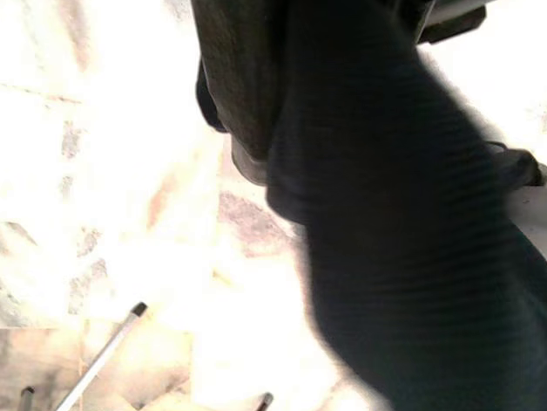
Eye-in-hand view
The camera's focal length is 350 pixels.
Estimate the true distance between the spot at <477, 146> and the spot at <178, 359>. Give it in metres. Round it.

1.04 m

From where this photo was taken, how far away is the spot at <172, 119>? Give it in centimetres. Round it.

76 cm

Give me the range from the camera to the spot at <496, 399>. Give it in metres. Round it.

0.06 m

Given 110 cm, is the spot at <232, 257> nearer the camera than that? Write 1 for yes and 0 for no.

1

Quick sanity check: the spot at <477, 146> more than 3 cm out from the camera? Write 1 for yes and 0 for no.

1

